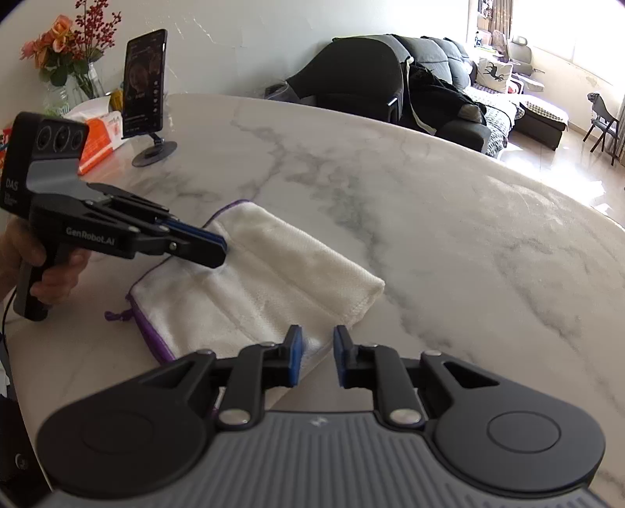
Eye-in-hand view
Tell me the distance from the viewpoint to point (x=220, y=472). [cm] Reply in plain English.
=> Point (x=220, y=472) appears at a camera distance of 3.9 cm.
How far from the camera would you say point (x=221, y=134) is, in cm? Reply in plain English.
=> The estimated depth of point (x=221, y=134) from the camera is 42.3 cm.
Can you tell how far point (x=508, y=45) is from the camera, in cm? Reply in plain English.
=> From the lens, point (x=508, y=45) is about 263.3 cm away.
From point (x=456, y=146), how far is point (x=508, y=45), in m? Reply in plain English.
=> Point (x=508, y=45) lies at a distance from point (x=456, y=146) of about 4.445 m.
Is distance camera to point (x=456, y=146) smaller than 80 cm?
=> Yep
